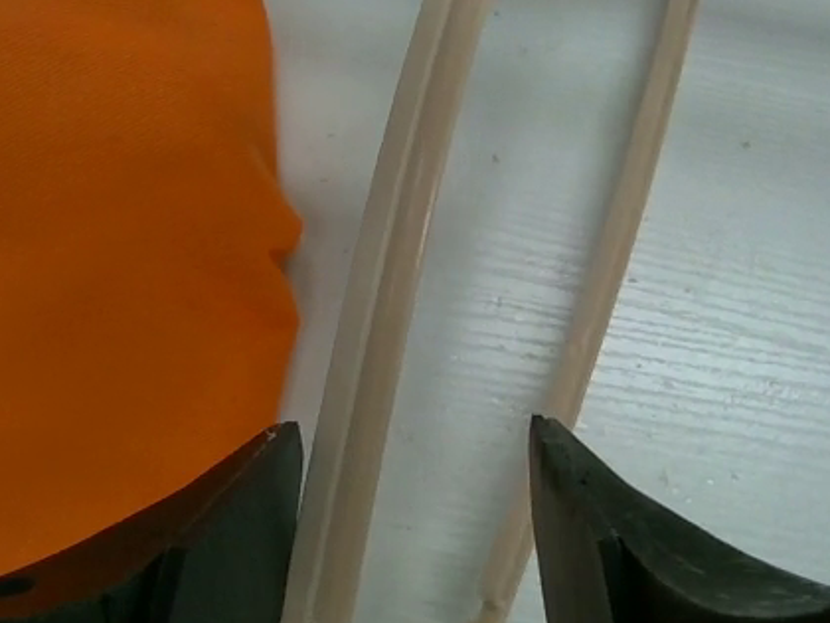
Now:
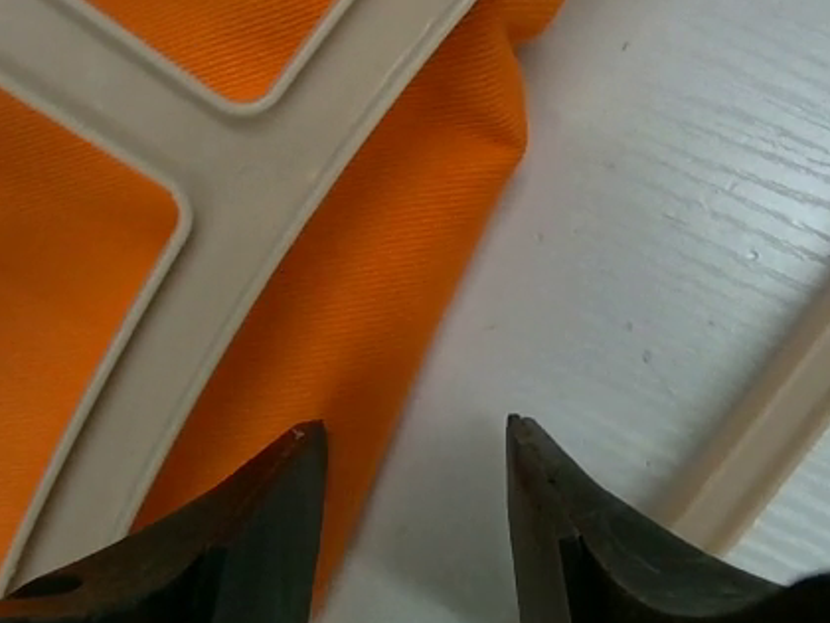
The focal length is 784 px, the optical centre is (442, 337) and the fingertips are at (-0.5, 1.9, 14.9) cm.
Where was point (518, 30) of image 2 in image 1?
[277, 252]
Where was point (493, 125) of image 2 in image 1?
[276, 314]
